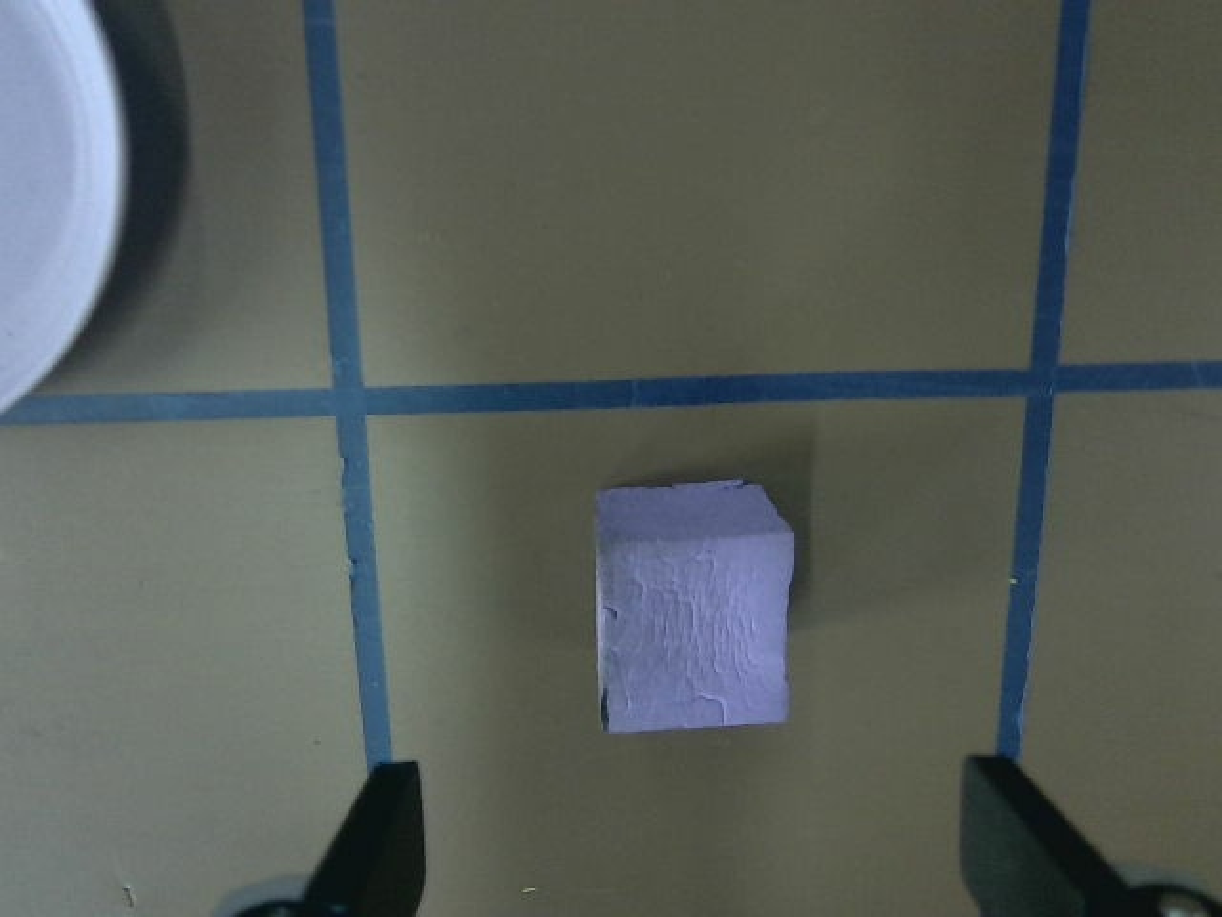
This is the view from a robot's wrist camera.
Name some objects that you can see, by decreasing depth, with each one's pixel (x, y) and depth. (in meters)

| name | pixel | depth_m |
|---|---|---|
| white round plate | [62, 125] | 0.276 |
| purple foam block | [692, 581] | 0.255 |

